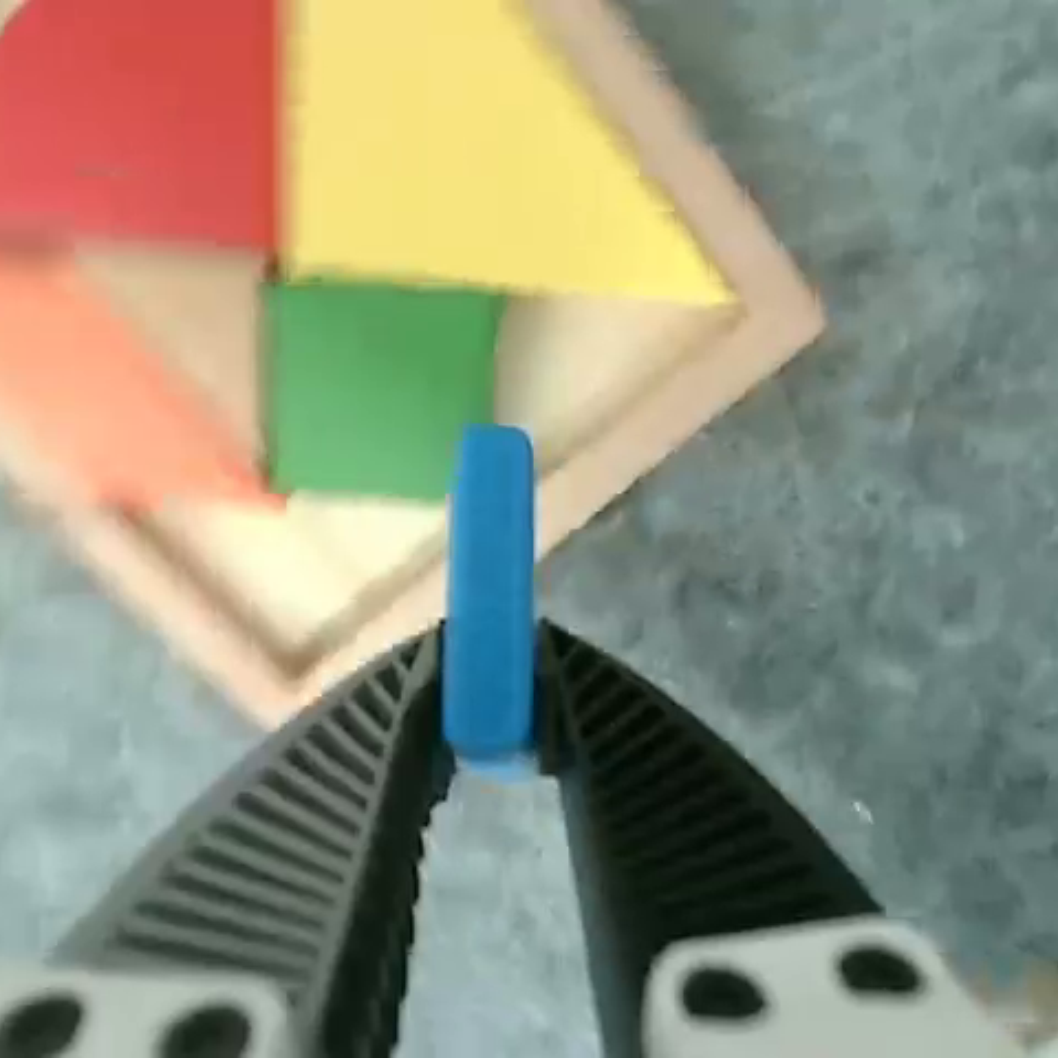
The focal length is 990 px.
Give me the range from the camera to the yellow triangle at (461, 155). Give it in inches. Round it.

About 6 in

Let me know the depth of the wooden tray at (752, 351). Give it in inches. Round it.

About 6 in

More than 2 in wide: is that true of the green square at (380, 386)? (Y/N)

N

